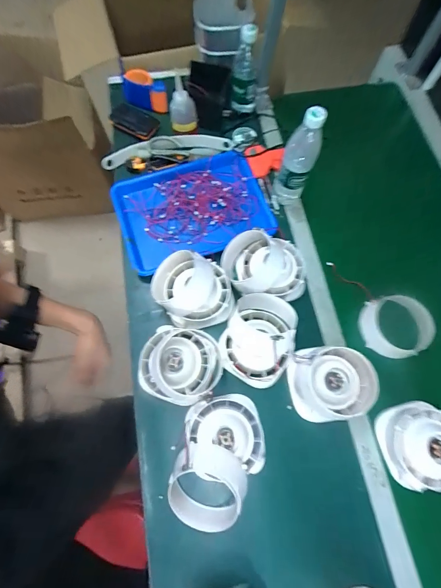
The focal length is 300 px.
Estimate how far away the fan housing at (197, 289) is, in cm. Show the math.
Edge pixels: (150, 289), (232, 289)
Real size ≈ 16.7 cm
Size in pixels = 232 - 150 = 82 px
Distance = focal length * real size / size in pixels = 300 * 16.7 / 82 = 61.1 cm
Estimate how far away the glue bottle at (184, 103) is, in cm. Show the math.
Edge pixels: (176, 72), (186, 133)
Real size ≈ 14.9 cm
Size in pixels = sqrt((186 - 176)^2 + (133 - 72)^2) = 62 px
Distance = focal length * real size / size in pixels = 300 * 14.9 / 62 = 72.1 cm
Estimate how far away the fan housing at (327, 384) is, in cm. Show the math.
Edge pixels: (287, 384), (379, 384)
Real size ≈ 16.9 cm
Size in pixels = 379 - 287 = 92 px
Distance = focal length * real size / size in pixels = 300 * 16.9 / 92 = 55.1 cm
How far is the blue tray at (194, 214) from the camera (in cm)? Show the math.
Edge pixels: (122, 235), (261, 189)
Real size ≈ 34.5 cm
Size in pixels = sqrt((261 - 122)^2 + (235 - 189)^2) = 146 px
Distance = focal length * real size / size in pixels = 300 * 34.5 / 146 = 70.9 cm
